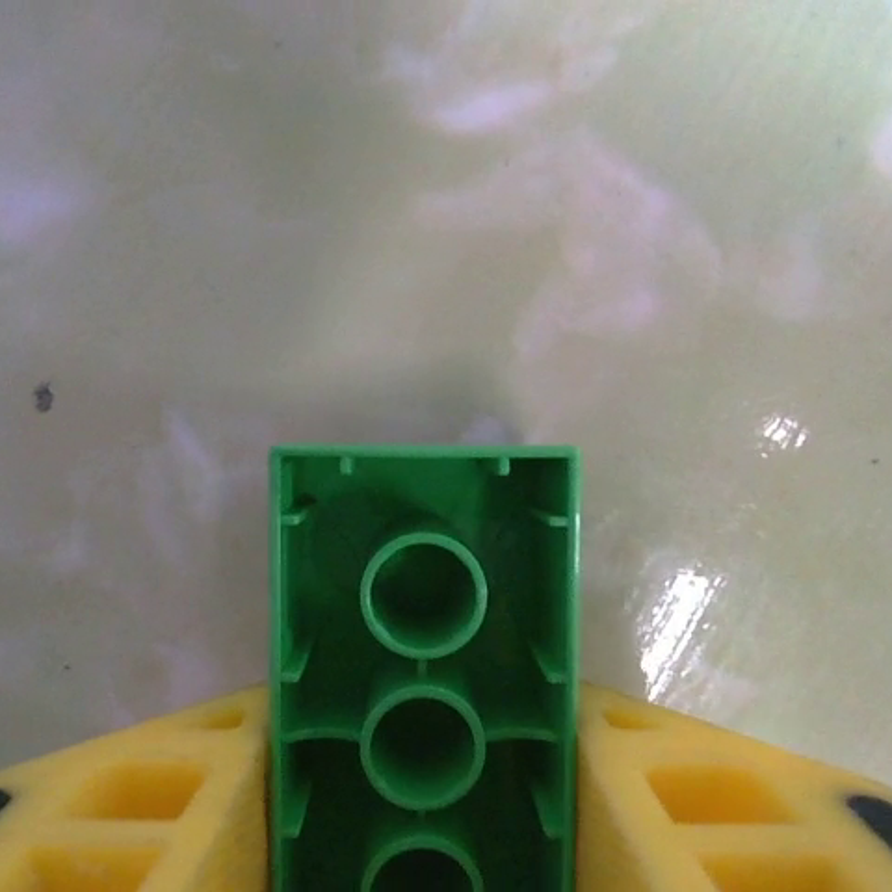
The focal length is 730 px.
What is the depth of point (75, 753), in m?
0.070
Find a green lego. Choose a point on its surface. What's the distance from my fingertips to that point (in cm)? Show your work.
Where the fingertips would meet: at (421, 673), depth ~ 9.5 cm
Green lego: at (398, 753), depth ~ 8.1 cm
Forward = object depth - fingertip depth = 8.1 - 9.5 = -1.4 cm
Right of the fingertips ~ -0.3 cm
Down from the fingertips ~ 0.4 cm
Straight-line distance = sqrt(forward**2 + right**2 + down**2) = sqrt((-1.4)**2 + (-0.3)**2 + 0.4**2) = 1.5 cm
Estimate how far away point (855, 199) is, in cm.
9.8
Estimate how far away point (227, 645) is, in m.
0.097
